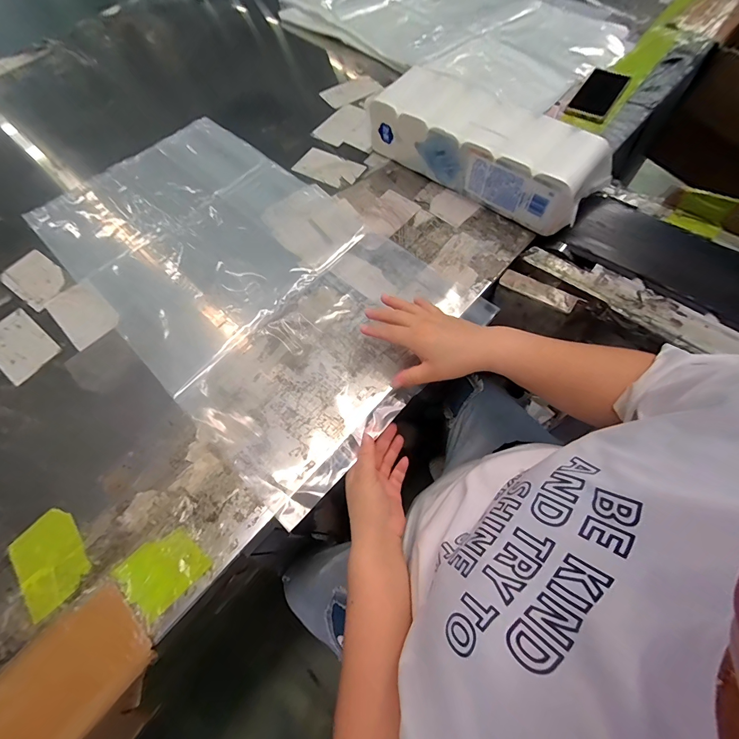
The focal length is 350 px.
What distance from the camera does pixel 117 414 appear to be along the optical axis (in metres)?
0.481

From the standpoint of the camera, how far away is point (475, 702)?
206 mm

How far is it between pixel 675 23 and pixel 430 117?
74.2 centimetres

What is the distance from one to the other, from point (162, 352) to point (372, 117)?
53.3 centimetres

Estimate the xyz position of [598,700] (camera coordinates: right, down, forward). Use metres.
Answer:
(0.113, 0.163, 0.174)

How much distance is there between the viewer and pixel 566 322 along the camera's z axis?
1.750ft

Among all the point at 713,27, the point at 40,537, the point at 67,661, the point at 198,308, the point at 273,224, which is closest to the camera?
the point at 67,661

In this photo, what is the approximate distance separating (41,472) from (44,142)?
90.0 centimetres

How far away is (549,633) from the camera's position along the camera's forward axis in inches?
8.44

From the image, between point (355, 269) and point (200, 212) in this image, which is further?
point (200, 212)

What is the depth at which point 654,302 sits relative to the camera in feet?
1.668

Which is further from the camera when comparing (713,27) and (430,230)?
(713,27)

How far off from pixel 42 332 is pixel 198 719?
1054 millimetres

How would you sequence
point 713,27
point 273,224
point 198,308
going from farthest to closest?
point 713,27 > point 273,224 > point 198,308

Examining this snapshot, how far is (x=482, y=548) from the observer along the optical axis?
0.931ft

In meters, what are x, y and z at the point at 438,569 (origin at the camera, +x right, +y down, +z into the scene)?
(0.060, 0.173, 0.307)

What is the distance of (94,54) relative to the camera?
2.980ft

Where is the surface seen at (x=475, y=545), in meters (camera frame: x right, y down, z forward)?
(0.088, 0.145, 0.292)

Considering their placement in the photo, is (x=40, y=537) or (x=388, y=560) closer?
(x=388, y=560)

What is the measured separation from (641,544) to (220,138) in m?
0.882

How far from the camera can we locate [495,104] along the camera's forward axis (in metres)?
0.603

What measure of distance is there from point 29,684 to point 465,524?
0.461 metres

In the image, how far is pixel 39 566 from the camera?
0.402 meters
